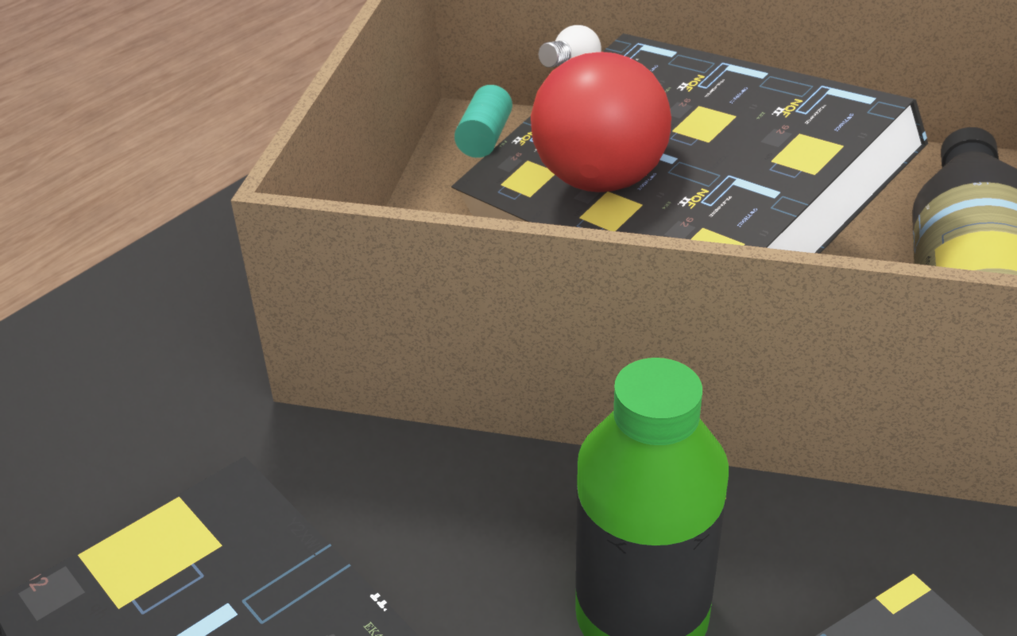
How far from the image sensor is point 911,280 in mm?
470

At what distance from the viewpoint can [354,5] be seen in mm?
2386

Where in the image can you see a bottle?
(649,508)

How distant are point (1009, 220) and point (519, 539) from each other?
0.922 feet

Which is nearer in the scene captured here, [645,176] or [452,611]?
[452,611]

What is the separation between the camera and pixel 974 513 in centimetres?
53.2

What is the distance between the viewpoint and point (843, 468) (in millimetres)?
543

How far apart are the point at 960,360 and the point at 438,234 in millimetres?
218

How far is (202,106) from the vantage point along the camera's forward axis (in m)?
2.106

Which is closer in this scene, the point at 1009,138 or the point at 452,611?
the point at 452,611

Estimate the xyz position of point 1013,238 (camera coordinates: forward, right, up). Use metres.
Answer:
(0.572, 0.238, 0.037)

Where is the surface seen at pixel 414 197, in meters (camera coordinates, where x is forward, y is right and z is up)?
(0.723, -0.056, 0.072)

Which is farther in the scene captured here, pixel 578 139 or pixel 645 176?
pixel 645 176

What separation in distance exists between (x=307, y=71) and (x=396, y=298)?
5.697ft

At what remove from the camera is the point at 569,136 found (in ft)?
1.875

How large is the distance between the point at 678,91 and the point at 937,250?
0.526 ft

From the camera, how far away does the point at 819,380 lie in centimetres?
51.3

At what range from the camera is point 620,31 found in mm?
751
